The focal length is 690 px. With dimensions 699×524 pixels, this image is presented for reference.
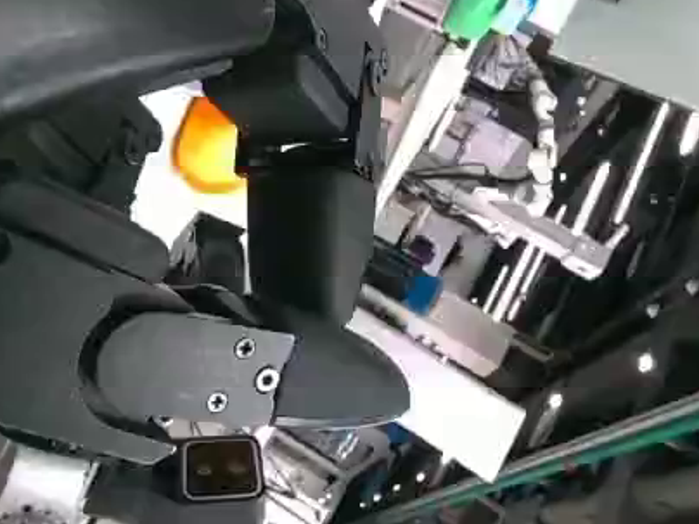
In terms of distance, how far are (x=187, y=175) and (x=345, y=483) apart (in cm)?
567.1

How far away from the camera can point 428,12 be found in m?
1.07

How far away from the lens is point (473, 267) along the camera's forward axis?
573.7 cm

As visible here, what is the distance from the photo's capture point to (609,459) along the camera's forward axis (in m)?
4.50

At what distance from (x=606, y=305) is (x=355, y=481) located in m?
2.53

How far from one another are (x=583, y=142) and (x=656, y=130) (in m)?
0.56

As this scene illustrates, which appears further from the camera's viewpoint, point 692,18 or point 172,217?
point 692,18

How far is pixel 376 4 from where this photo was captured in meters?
0.74

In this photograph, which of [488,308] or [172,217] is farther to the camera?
[488,308]

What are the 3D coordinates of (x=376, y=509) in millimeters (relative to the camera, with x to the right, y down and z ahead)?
(211, 2074, 5862)

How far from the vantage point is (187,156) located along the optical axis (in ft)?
1.39

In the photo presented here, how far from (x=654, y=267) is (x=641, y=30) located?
426.0 centimetres

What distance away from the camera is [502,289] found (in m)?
5.86

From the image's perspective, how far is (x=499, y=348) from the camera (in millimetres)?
5511

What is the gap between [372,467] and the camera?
591.3cm

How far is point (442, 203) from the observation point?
271.2 centimetres

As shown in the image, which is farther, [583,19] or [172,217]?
[583,19]

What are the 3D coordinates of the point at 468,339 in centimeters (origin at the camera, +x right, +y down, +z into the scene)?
(91.6, 60.7, 551.2)

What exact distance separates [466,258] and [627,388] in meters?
1.59

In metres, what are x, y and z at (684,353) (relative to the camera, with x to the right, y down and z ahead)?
(2.019, 0.553, 4.353)

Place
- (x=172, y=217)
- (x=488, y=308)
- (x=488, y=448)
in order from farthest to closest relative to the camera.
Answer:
(x=488, y=308)
(x=488, y=448)
(x=172, y=217)

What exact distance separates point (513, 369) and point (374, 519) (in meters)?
1.69

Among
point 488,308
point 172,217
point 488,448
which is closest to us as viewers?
point 172,217
